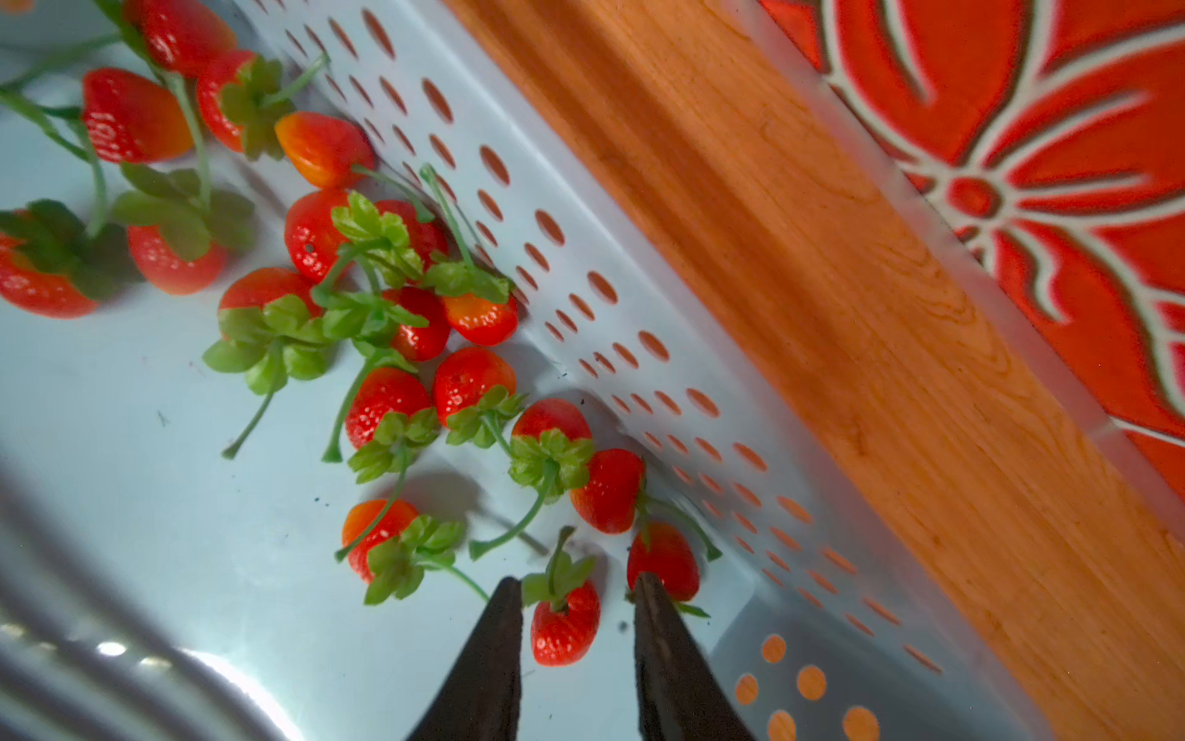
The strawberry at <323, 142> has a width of 22 mm.
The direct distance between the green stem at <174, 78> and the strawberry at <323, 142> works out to 45 mm.
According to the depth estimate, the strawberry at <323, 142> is 121 mm from the camera.
